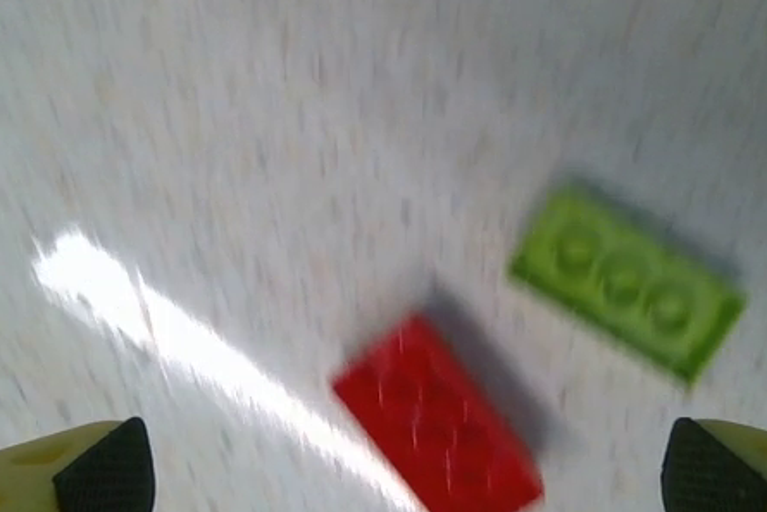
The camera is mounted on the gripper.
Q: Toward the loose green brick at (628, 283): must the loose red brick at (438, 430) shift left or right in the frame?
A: Right.
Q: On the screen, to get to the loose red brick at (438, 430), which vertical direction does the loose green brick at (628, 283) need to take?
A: Down.
